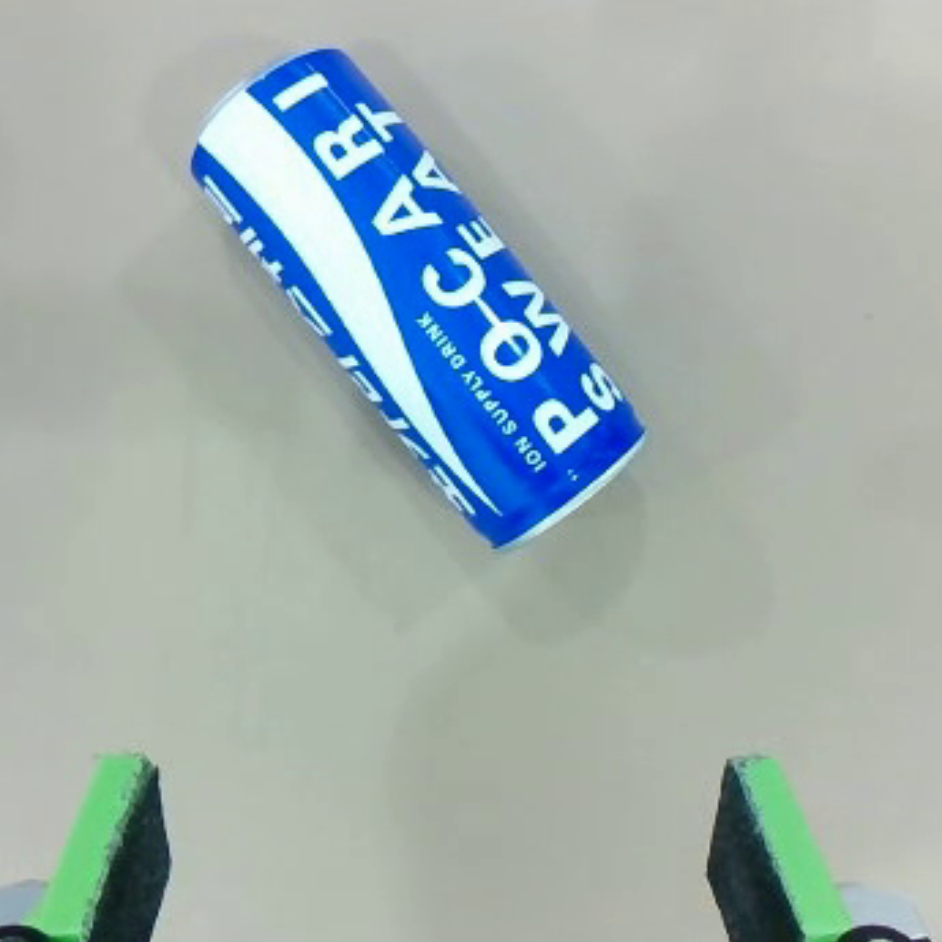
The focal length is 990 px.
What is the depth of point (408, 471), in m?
0.28
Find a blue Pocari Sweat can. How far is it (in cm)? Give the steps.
Pixel: (369, 238)
Opposite edges: (337, 354), (490, 230)
Apparent size = √((490 - 337)² + (354 - 230)²) = 197 px
Physical size ≈ 4.8 cm
Depth = focal length × physical size / apparent size = 990 × 4.8 / 197 = 24.1 cm
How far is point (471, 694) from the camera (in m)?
0.28
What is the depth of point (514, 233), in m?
0.28
